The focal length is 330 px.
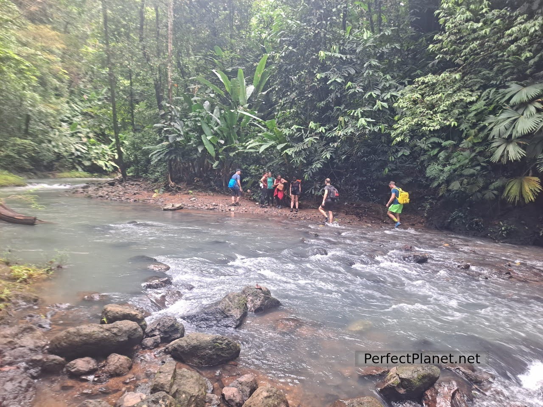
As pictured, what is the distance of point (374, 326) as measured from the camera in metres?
4.95

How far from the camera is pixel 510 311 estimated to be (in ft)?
18.5

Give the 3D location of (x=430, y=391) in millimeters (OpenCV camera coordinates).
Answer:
(1669, 1971, 3500)

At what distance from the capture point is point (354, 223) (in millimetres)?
13273

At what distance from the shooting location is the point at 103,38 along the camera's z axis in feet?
53.3

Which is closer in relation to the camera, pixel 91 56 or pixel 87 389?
pixel 87 389

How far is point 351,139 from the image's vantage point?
13648 millimetres

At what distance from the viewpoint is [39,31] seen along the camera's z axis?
10.9 m

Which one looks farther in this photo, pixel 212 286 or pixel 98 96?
pixel 98 96

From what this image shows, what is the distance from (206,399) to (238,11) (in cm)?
2282

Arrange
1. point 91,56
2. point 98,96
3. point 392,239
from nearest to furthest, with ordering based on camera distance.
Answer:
point 392,239
point 91,56
point 98,96

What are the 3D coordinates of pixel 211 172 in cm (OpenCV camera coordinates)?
(-324, -165, 1791)

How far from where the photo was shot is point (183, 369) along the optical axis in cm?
336

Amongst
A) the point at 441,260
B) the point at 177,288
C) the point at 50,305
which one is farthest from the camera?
the point at 441,260

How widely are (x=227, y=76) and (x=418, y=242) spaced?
13.5m

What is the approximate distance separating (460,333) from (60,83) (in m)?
16.9

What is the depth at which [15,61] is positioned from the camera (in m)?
8.14

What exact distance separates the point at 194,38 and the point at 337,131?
12.2 metres

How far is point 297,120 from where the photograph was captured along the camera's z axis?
14930 millimetres

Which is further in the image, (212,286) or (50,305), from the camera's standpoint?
(212,286)

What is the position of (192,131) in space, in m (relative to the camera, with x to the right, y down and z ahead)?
(-4.06, -3.69, 17.16)

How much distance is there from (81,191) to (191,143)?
6042 mm

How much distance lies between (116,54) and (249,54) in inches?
292
